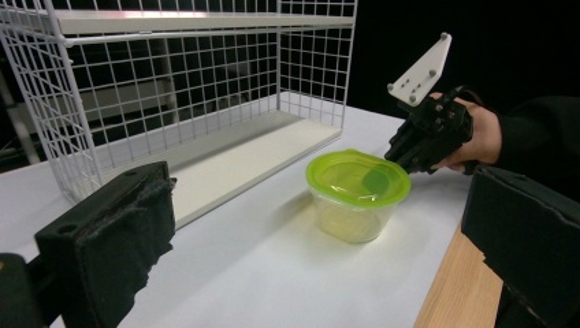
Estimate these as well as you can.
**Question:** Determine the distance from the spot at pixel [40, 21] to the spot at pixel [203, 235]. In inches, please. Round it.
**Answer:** 9 inches.

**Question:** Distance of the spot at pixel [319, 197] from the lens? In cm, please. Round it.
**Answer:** 28 centimeters.

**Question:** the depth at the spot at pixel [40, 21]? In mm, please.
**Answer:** 205 millimeters.

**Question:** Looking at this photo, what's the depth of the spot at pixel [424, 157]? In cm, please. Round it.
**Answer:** 33 centimeters.

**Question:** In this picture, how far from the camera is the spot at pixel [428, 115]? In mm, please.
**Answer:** 322 millimeters.

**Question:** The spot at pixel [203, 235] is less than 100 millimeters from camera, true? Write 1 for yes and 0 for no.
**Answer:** 0

